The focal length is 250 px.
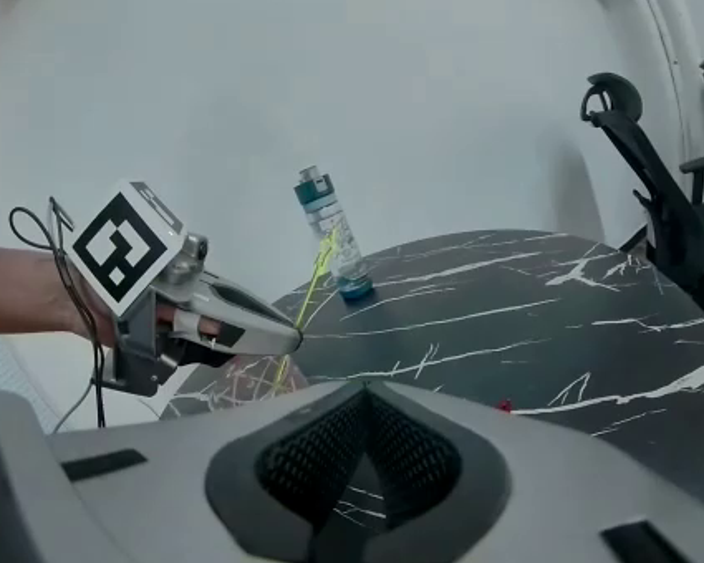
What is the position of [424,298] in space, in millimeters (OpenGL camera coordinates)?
(117, -29, -394)

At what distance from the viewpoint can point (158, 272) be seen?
13.9 cm

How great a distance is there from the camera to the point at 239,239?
28.80 inches

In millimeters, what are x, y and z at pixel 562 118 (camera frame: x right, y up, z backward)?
(922, 709, -746)

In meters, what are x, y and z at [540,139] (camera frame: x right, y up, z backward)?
(0.780, 0.580, -0.774)

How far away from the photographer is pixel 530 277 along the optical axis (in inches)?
12.44

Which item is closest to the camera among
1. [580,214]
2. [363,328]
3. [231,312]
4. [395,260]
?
[231,312]

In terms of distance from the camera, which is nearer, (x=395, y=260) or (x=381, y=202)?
(x=395, y=260)

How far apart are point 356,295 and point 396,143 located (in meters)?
0.543

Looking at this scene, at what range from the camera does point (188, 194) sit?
670mm

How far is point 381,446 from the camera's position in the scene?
0.093 m

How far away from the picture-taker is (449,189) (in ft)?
2.612

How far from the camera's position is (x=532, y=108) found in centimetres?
72.7

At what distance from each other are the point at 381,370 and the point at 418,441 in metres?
0.229

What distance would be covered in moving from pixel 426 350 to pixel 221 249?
0.684 meters

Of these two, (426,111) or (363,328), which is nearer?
(363,328)

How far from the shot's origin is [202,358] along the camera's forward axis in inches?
9.02

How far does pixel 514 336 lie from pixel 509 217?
82.6 centimetres

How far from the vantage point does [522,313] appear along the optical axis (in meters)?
0.267

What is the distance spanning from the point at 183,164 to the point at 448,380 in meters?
0.857

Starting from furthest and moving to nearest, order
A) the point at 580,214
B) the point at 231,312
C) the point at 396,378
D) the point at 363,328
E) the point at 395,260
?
the point at 580,214
the point at 395,260
the point at 363,328
the point at 396,378
the point at 231,312

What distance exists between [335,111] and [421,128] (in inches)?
11.36

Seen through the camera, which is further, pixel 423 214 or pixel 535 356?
pixel 423 214
